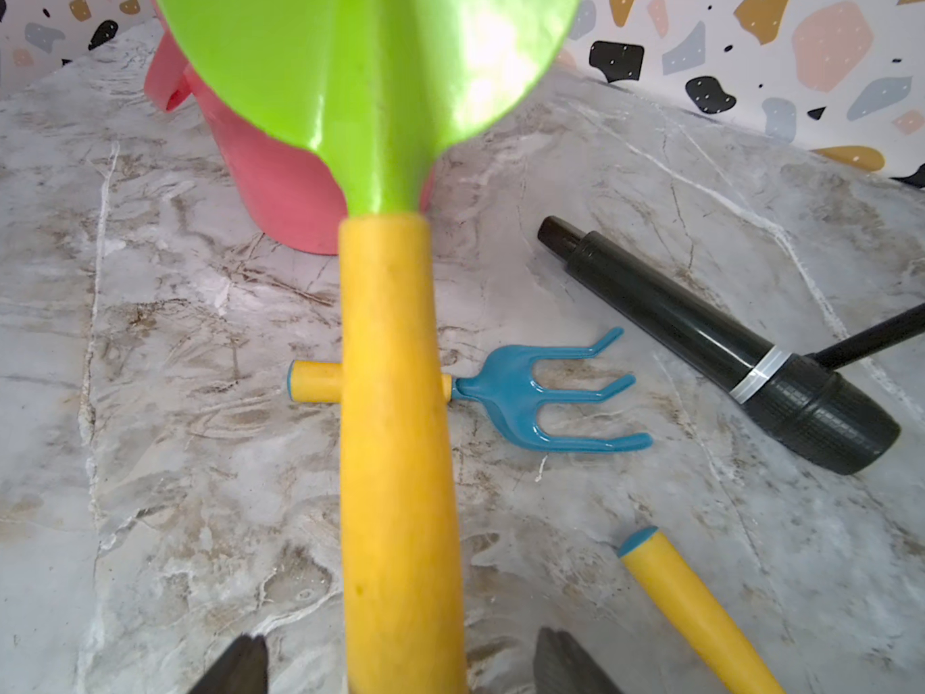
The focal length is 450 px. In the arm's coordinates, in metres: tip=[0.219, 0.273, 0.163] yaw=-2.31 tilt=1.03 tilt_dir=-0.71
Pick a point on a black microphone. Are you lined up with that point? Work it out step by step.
Black microphone: at (799, 401)
Going straight down, the gripper lands at: (416, 684)
Error right in the image ≈ 0.213 m
Error up in the image ≈ 0.128 m
Image right, in the arm's axes = (cos(yaw), sin(yaw)) = (cos(-2.31), sin(-2.31)) = (-0.674, -0.739)
Image up, in the arm's axes = (-sin(yaw), cos(yaw)) = (0.739, -0.674)
Move = error right × image right + error up × image up = 0.213 × (-0.674, -0.739) + 0.128 × (0.739, -0.674) = (-0.049, -0.244) m
Target = tip + move = (0.219, 0.273) + (-0.049, -0.244) = (0.170, 0.029) m
Distance to move = √((-0.049)² + (-0.244)²) = 0.249 m
Lined up (within 0.02 m)? 0.249 ≥ 0.02, so no
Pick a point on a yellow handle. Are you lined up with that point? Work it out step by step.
Yellow handle: at (655, 561)
Going straight down, the gripper lands at: (416, 684)
Error right in the image ≈ 0.119 m
Error up in the image ≈ 0.050 m
Image right, in the arm's axes = (cos(yaw), sin(yaw)) = (cos(-2.31), sin(-2.31)) = (-0.674, -0.739)
Image up, in the arm's axes = (-sin(yaw), cos(yaw)) = (0.739, -0.674)
Move = error right × image right + error up × image up = 0.119 × (-0.674, -0.739) + 0.050 × (0.739, -0.674) = (-0.043, -0.122) m
Target = tip + move = (0.219, 0.273) + (-0.043, -0.122) = (0.176, 0.151) m
Distance to move = √((-0.043)² + (-0.122)²) = 0.129 m
Lined up (within 0.02 m)? 0.129 ≥ 0.02, so no
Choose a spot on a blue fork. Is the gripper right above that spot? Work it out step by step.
Blue fork: at (506, 389)
Going straight down, the gripper lands at: (416, 684)
Error right in the image ≈ 0.057 m
Error up in the image ≈ 0.151 m
Image right, in the arm's axes = (cos(yaw), sin(yaw)) = (cos(-2.31), sin(-2.31)) = (-0.674, -0.739)
Image up, in the arm's axes = (-sin(yaw), cos(yaw)) = (0.739, -0.674)
Move = error right × image right + error up × image up = 0.057 × (-0.674, -0.739) + 0.151 × (0.739, -0.674) = (0.073, -0.144) m
Target = tip + move = (0.219, 0.273) + (0.073, -0.144) = (0.292, 0.129) m
Distance to move = √(0.073² + (-0.144)²) = 0.161 m
Lined up (within 0.02 m)? 0.161 ≥ 0.02, so no
